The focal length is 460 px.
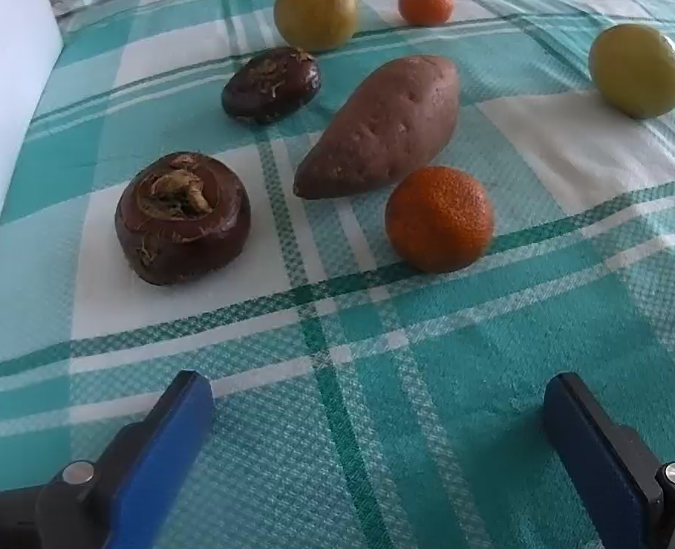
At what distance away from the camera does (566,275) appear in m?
0.14

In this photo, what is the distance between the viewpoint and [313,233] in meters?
0.15

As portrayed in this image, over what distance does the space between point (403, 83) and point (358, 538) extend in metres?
0.14

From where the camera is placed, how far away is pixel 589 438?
82mm

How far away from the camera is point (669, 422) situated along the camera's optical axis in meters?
0.10

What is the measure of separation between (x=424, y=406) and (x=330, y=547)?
0.04 metres

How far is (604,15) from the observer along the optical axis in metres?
0.28

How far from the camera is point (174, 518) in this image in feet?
0.33

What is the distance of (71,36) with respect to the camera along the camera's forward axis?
320 millimetres

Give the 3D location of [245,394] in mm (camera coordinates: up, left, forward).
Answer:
(-33, 25, 121)

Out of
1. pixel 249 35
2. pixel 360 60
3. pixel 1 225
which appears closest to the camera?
pixel 1 225

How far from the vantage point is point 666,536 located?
0.05 m

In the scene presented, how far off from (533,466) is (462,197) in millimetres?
76

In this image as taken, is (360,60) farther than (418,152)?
Yes

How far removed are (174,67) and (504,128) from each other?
0.19m

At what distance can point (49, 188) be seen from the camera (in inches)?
7.27

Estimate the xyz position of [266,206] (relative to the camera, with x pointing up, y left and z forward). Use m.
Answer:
(0.025, 0.026, 0.164)

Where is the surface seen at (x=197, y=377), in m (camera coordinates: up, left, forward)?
(-0.026, 0.036, 0.111)

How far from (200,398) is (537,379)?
0.09m

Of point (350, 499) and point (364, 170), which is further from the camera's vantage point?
point (364, 170)

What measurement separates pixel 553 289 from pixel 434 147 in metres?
0.06

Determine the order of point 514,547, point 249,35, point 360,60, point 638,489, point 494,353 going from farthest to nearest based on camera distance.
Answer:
1. point 249,35
2. point 360,60
3. point 494,353
4. point 514,547
5. point 638,489
